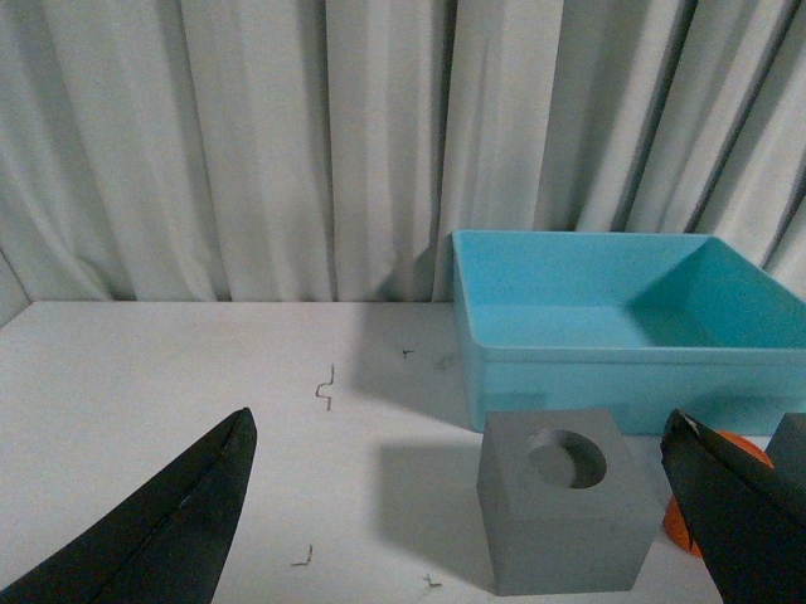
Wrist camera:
Question: Which way should the end effector shift to line up with the rectangular-recess gray cube at pixel 794,443, left or right? Tell me briefly.
Answer: Right, judging by the image.

Question: Would the hand remain short of the rectangular-recess gray cube at pixel 794,443 following a 46 centimetres forward move along its axis?
Answer: no

Question: From the hand camera, give the rectangular-recess gray cube at pixel 794,443's vertical offset from the gripper centerline. Tell me briefly.
Answer: 19.6 centimetres down in the wrist view.

